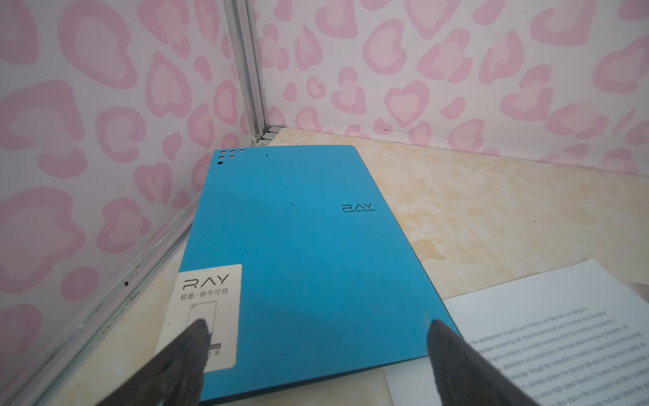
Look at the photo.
Let me know the depth of the folder at 298,246. I need it in cm. Answer: approximately 23.9 centimetres
State how much farther from the camera the point at 463,174 is than the white label at 207,305. I need it in cm. Answer: approximately 15.7 centimetres
Does the point at 199,209 lie farther from the camera than the point at 234,254? True or false? Answer: true
How far is the point at 558,99 from where the picture was taken? I need it in cm. Answer: approximately 34.0 centimetres
Where along the depth axis is the point at 582,294, counting from the camera? I need it in cm. Answer: approximately 21.1 centimetres
Which is at less depth: the point at 556,194 or the point at 306,304? Answer: the point at 306,304
